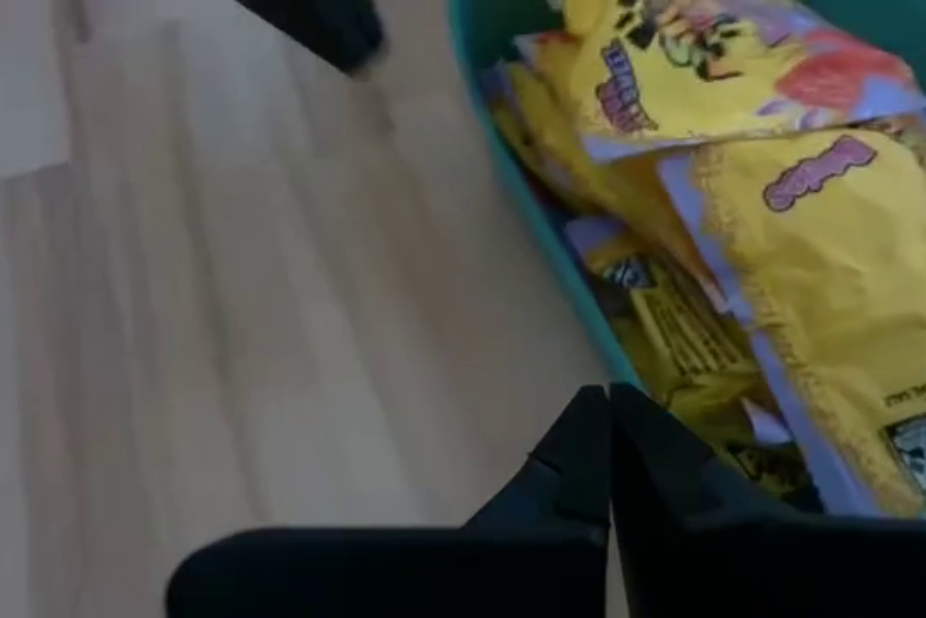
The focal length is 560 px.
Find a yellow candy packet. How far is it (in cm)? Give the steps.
Pixel: (700, 69)
Edge pixels: (571, 86), (864, 43)
Span in pixels = √((864 - 571)² + (86 - 43)²) = 296 px
Real span ≈ 6.6 cm
Depth = focal length × real span / span in pixels = 560 × 6.6 / 296 = 12.5 cm
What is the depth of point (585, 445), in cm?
7.8
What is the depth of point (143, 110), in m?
0.18
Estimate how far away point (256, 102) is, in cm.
18.6
